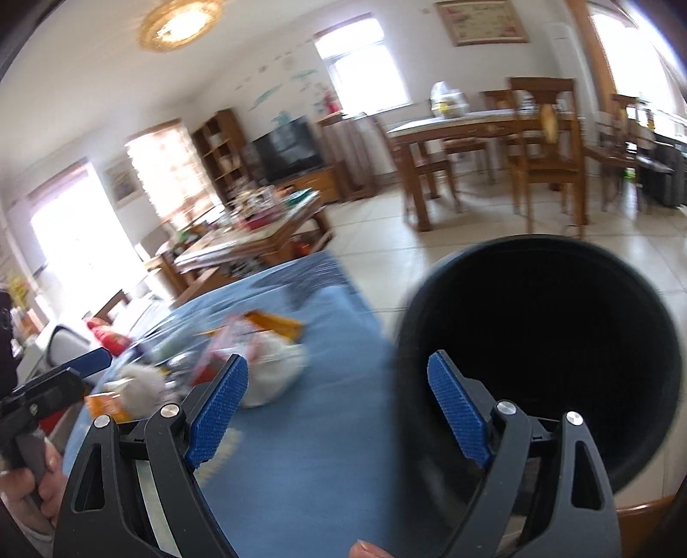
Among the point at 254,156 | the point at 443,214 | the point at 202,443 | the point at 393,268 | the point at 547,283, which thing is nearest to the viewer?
the point at 202,443

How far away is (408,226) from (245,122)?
3236 millimetres

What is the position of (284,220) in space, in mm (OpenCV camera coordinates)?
(-386, -501, 1897)

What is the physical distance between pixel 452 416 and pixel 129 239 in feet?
13.450

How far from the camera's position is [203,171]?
3.883m

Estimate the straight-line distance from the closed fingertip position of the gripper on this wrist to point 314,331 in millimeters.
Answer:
128

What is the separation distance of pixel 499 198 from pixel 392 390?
239.4cm

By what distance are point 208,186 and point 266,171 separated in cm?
128.5

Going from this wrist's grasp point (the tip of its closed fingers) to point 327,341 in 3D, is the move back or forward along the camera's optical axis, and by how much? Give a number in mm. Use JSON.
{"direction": "forward", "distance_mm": 107}

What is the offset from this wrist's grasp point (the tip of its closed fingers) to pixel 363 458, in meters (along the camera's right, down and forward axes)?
(0.015, 0.068, 0.008)

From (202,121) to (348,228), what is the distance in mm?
3689

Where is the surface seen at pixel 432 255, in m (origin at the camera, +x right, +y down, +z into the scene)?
(0.611, -0.210, 1.615)

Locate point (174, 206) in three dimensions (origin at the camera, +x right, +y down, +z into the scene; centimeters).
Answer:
(-256.8, -128.2, 346.2)

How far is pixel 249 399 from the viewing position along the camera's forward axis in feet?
0.658

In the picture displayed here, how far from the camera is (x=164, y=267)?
273.8 cm

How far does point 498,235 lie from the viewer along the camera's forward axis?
1500mm

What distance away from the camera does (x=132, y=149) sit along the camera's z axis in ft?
8.731

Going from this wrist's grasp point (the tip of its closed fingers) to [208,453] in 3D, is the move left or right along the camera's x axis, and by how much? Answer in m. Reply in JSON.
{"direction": "left", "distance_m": 0.042}

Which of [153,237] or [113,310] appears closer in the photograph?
[113,310]

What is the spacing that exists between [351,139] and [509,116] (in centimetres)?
203.5

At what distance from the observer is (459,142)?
7.336ft

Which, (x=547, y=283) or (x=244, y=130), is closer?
(x=547, y=283)

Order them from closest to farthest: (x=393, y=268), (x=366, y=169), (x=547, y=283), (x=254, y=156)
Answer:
1. (x=547, y=283)
2. (x=393, y=268)
3. (x=366, y=169)
4. (x=254, y=156)

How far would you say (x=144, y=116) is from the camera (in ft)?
8.752

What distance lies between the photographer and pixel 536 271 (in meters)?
0.222

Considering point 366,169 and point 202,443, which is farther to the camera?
point 366,169

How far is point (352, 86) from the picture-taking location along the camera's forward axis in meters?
2.658
